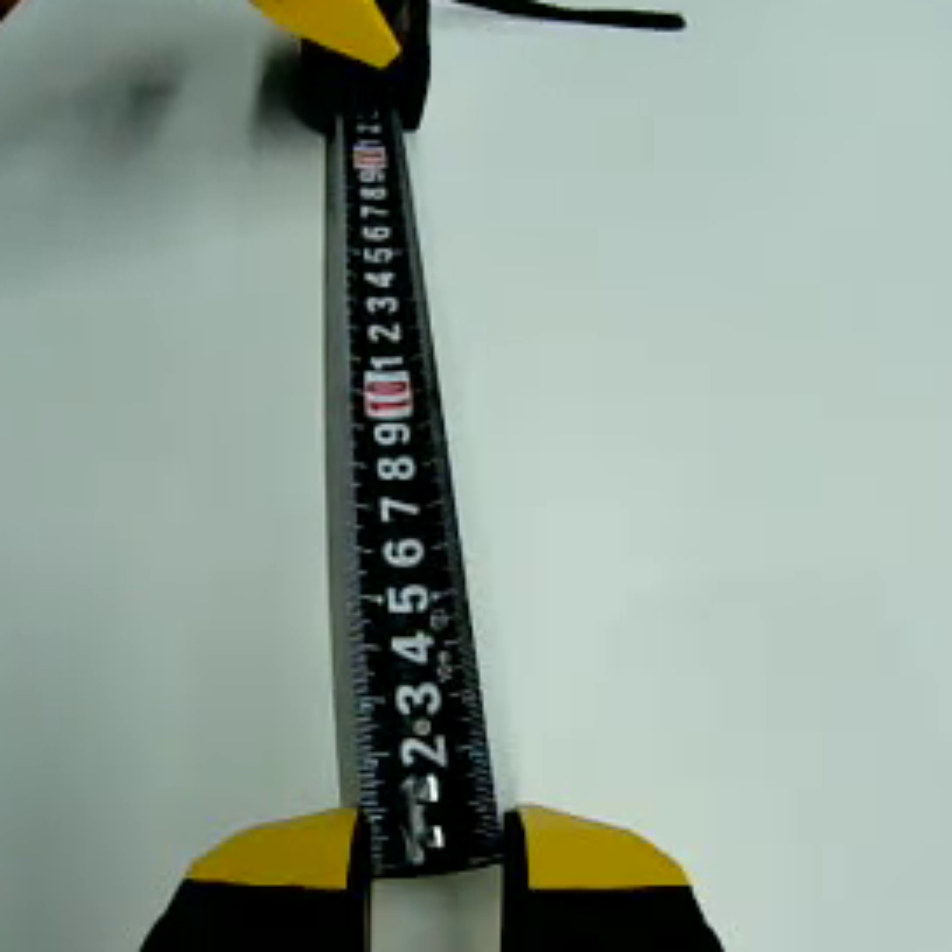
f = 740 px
Determine the physical width of the tape measure.
=> 0.024 m
Range to the tape measure?
=> 0.114 m
